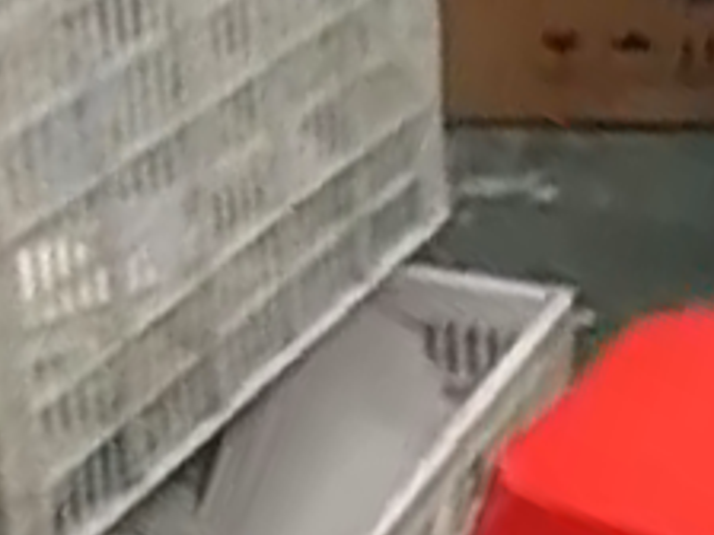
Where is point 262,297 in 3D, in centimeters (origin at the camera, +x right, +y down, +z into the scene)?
(-6.9, 2.2, 169.4)

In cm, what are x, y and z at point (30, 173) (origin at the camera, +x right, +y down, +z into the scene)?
(-20.6, -5.9, 145.8)

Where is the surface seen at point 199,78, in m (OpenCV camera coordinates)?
(-0.109, -0.132, 1.599)

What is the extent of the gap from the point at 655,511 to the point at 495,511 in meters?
0.114

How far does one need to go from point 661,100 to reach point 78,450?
142.3cm

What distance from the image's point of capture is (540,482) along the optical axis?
1.487m

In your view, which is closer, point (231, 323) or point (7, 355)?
point (7, 355)

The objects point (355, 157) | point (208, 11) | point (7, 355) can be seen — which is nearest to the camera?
point (7, 355)

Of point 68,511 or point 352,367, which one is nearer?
point 68,511

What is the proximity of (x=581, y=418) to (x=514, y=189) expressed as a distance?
49.38 inches

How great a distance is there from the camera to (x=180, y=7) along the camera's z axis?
1566 millimetres

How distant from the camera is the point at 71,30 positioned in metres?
1.454

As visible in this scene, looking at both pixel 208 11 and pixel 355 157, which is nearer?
pixel 208 11

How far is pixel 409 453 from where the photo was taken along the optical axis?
188.1 centimetres

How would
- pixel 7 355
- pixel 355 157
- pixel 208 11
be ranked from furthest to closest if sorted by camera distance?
1. pixel 355 157
2. pixel 208 11
3. pixel 7 355

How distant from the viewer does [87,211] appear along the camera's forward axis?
1.523 metres

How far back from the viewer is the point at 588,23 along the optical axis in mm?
2812

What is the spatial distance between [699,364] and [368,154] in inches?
12.72

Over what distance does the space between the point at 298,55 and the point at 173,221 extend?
0.170 meters

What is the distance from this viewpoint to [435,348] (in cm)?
185.0

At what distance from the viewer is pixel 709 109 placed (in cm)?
271.6

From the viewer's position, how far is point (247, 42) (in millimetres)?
1638

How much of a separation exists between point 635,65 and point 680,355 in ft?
3.923
